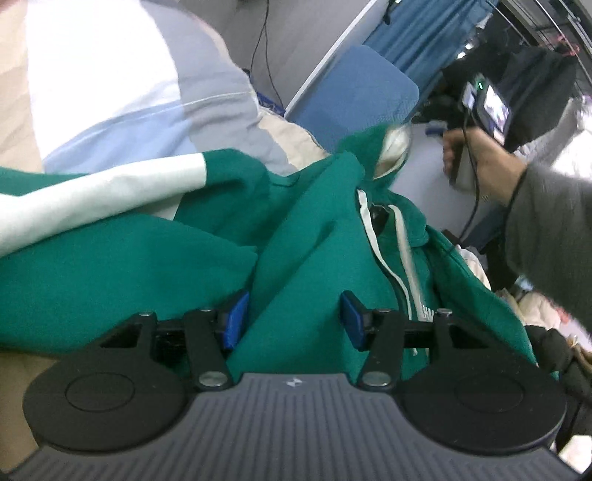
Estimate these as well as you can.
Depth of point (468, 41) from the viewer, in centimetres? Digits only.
137.5
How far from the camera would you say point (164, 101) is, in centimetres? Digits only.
24.4
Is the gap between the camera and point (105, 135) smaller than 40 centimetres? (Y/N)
Y.
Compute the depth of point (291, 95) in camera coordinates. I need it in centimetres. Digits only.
117.2
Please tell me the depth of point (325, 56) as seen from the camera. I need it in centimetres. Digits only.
105.2
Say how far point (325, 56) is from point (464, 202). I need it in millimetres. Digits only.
1895
